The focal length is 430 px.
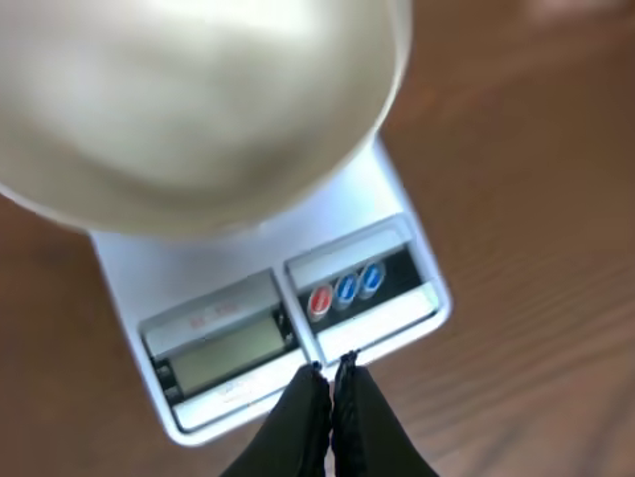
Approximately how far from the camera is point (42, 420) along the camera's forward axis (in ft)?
0.690

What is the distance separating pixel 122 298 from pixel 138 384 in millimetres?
46

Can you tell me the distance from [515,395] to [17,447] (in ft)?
0.825

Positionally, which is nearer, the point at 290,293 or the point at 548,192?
the point at 290,293

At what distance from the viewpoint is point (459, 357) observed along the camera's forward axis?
0.233 metres

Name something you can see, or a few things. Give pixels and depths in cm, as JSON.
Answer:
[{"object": "coloured buttons", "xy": [345, 288], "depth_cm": 21.9}, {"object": "display", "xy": [226, 347], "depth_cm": 20.8}, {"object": "bowl", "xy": [173, 172], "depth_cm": 20.7}, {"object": "scale", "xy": [401, 211], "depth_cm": 22.8}]

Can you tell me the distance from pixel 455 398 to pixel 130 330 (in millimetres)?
169

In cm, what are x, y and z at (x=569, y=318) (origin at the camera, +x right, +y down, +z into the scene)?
(14.8, 4.7, 24.4)

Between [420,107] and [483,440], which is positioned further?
[420,107]

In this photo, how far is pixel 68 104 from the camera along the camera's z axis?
201 mm

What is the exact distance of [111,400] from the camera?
0.215m

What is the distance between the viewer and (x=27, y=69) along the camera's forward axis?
0.187m

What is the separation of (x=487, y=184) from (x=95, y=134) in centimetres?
21.6

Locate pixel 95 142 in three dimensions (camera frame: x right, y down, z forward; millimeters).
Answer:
(-103, -45, 203)

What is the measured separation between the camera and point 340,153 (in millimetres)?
151

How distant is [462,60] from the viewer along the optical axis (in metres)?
0.280

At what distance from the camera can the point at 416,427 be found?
0.223m

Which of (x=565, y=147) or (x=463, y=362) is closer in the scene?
(x=463, y=362)
